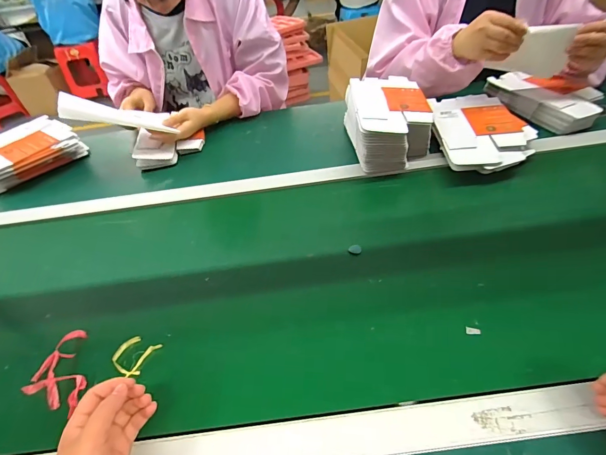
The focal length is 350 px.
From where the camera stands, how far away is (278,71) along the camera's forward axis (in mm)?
913

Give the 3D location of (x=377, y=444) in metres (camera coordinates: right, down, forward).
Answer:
(0.071, 0.208, 0.334)

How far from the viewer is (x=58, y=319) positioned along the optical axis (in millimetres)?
482

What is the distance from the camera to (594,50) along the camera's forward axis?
2.200 ft

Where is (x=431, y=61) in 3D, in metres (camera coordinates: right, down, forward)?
(0.267, -0.345, 0.723)

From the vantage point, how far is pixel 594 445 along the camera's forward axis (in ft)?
1.029

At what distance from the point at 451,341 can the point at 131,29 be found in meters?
0.983

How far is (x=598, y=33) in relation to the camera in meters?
0.657

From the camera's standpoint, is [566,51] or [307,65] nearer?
[566,51]

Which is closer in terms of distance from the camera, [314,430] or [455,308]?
[314,430]

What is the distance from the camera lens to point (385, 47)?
852 millimetres

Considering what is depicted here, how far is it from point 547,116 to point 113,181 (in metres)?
0.921

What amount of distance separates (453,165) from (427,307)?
28.7 centimetres

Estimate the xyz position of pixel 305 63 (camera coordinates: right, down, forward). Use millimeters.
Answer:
(21, -1151, 2448)

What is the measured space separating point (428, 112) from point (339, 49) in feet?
3.741

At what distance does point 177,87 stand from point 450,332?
2.986 ft

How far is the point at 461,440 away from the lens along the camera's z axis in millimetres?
327

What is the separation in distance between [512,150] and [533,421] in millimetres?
452

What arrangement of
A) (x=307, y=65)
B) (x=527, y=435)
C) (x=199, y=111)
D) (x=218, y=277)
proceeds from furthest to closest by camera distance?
1. (x=307, y=65)
2. (x=199, y=111)
3. (x=218, y=277)
4. (x=527, y=435)

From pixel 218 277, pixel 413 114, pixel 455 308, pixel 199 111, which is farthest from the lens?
pixel 199 111

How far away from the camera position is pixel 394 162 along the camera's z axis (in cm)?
64.4

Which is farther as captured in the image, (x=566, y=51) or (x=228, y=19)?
(x=228, y=19)

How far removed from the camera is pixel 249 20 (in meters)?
0.855
